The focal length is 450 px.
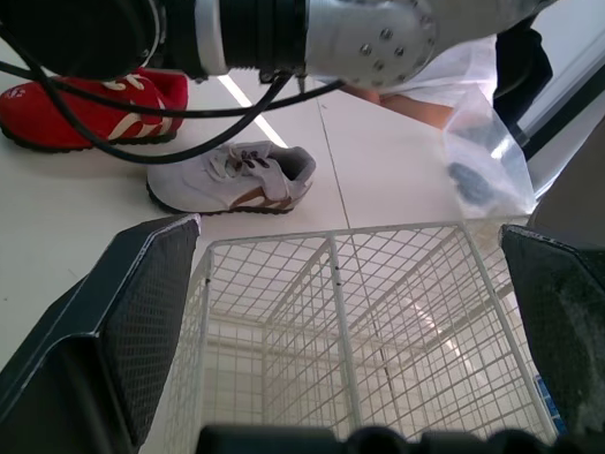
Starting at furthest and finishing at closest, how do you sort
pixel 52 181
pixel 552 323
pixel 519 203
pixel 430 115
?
pixel 430 115, pixel 519 203, pixel 52 181, pixel 552 323

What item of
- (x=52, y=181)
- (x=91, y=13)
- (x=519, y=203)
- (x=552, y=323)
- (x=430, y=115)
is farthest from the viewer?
(x=430, y=115)

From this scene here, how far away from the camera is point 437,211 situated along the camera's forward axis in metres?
0.62

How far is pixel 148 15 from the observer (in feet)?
0.62

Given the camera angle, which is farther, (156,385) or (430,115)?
(430,115)

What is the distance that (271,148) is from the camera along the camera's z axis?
44.4cm

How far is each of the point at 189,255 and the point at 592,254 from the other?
7.9 cm

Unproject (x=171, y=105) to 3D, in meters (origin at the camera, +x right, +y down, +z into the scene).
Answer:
(-0.125, -0.116, 0.421)

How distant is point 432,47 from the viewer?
0.21 m

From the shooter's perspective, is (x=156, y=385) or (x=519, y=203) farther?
(x=519, y=203)

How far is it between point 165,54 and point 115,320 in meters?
0.19

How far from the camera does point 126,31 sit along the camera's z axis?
188mm

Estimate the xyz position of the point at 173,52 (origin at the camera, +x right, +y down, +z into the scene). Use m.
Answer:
(-0.063, -0.085, 0.215)

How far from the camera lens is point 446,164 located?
28.41 inches

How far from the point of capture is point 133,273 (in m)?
0.07

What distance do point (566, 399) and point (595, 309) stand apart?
18mm

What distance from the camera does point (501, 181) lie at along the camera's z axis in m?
0.65

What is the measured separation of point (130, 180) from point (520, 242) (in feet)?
1.23

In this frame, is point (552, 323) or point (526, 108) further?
point (526, 108)

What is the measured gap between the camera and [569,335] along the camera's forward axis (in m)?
0.07

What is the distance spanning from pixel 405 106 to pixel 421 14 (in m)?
0.71

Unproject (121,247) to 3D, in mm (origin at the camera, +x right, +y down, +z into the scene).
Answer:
(-30, 3, 74)

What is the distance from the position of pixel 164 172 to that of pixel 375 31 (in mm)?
244
